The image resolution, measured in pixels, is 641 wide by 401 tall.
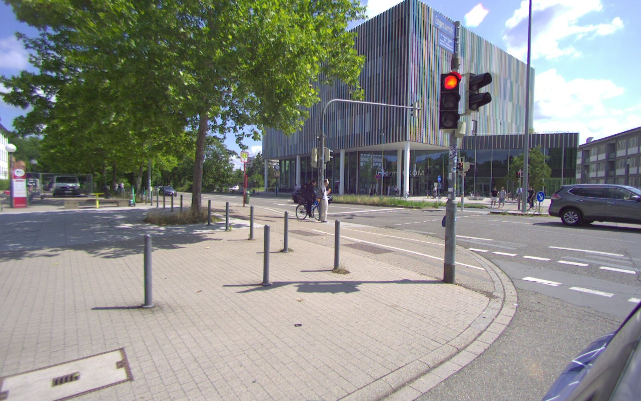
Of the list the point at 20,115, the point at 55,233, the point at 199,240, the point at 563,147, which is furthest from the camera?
the point at 563,147

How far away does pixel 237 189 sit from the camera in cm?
6958

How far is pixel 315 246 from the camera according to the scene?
298 inches

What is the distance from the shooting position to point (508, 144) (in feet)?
178

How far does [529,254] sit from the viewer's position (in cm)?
758

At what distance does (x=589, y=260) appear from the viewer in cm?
692

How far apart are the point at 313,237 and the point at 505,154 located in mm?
55647

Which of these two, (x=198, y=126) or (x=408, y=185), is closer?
(x=198, y=126)

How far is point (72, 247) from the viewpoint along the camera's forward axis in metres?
7.27

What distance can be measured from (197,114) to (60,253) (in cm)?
393

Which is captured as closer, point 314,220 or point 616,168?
point 314,220

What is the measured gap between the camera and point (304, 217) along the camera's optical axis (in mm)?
15015

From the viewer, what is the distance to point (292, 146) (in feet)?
236

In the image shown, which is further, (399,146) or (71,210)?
(399,146)

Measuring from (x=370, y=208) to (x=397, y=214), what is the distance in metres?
4.38

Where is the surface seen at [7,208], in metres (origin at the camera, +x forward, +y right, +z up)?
(16.83, -15.67, -0.58)

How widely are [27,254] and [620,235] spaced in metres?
16.1

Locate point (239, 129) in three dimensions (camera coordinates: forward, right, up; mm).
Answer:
(17942, -4176, 3480)

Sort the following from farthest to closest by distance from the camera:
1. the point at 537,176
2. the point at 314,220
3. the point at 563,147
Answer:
1. the point at 563,147
2. the point at 537,176
3. the point at 314,220

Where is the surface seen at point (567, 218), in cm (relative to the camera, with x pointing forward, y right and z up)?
(1370, 1040, -85)

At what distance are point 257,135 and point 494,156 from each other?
49.0m

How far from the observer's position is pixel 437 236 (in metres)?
10.7

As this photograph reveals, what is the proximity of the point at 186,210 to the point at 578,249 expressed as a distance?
1189 cm
